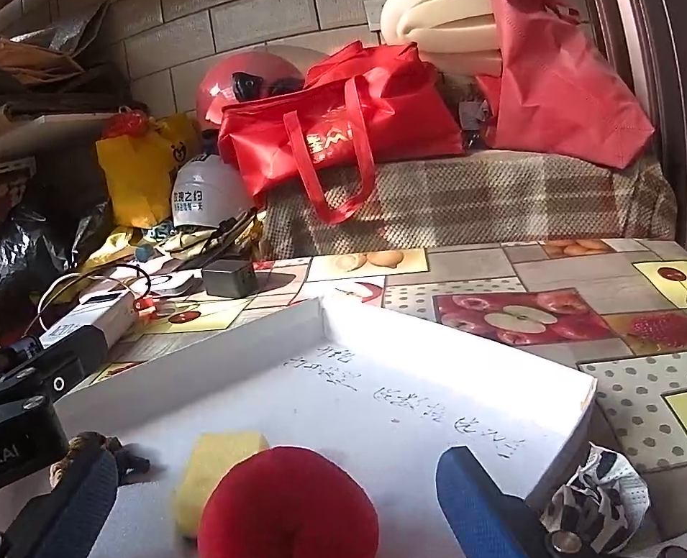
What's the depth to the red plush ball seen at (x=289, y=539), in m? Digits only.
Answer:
0.129
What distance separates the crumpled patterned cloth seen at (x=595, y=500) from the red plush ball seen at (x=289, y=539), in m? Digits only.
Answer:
0.113
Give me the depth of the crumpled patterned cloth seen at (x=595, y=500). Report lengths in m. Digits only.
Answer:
0.130
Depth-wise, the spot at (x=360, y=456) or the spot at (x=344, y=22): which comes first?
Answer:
spot at (x=360, y=456)
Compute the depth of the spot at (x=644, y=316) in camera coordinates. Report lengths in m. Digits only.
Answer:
0.355
